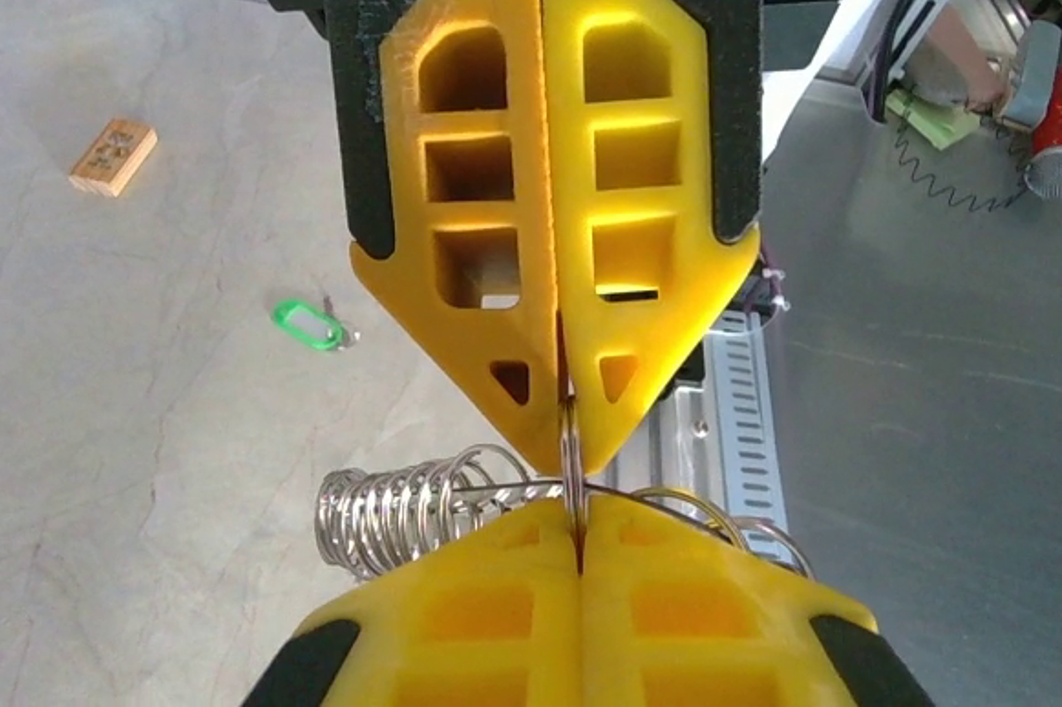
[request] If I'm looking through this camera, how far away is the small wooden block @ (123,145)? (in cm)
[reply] 50.7
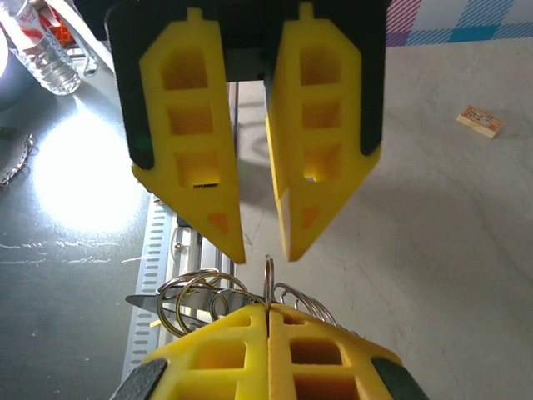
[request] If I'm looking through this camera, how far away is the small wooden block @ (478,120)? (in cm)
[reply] 51.7
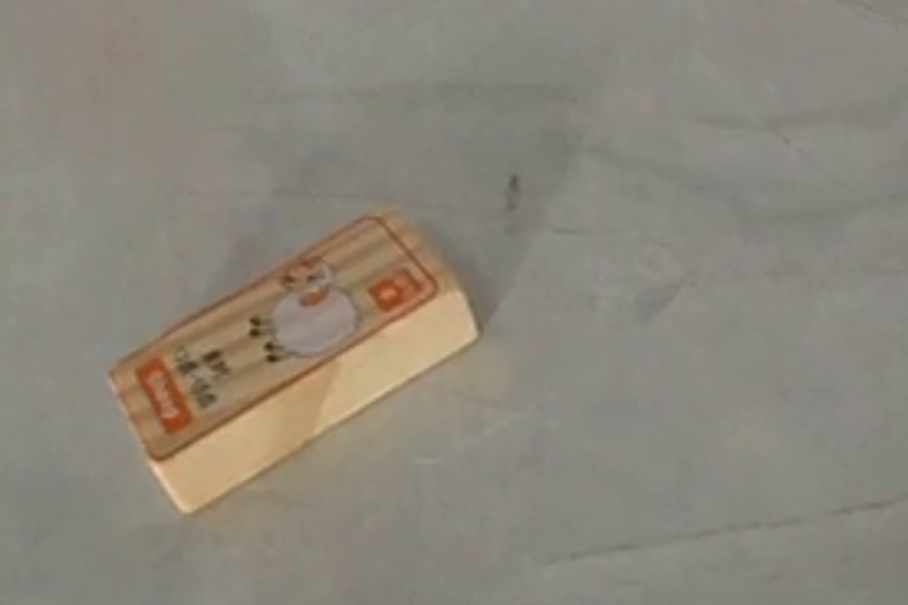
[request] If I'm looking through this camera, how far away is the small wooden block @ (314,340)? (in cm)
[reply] 22.0
